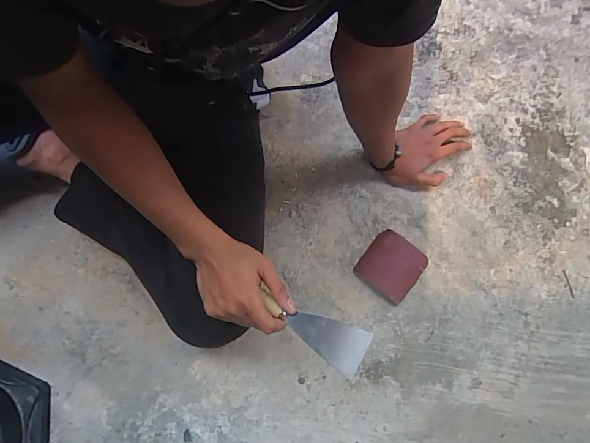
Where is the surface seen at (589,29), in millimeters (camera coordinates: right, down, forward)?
(586, -383, 748)

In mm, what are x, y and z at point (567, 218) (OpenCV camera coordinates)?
(485, -5, 670)

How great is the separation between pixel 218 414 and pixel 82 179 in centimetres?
44.3

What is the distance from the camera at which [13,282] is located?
649 mm

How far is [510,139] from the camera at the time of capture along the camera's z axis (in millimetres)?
706

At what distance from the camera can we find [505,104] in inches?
28.50

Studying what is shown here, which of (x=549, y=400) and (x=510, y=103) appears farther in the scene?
(x=510, y=103)

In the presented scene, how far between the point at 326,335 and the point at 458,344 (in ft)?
0.92

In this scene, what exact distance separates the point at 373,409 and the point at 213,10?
59.3 centimetres

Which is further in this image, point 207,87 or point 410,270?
point 410,270

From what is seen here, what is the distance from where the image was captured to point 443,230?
669 millimetres

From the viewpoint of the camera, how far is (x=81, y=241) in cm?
66.8

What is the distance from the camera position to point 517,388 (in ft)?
2.00

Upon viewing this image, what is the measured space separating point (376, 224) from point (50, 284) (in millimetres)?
579

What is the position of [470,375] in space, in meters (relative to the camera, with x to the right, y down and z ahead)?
(0.286, 0.252, 0.614)

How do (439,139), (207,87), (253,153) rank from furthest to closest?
(439,139) → (253,153) → (207,87)

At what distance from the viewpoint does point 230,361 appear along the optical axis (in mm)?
622

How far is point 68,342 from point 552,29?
1072 mm

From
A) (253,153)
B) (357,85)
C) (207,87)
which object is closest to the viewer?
(357,85)

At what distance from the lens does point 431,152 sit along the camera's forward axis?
2.168ft

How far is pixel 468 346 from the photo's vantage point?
0.62m

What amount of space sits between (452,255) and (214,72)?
48.8 cm

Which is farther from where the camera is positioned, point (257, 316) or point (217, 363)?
point (217, 363)
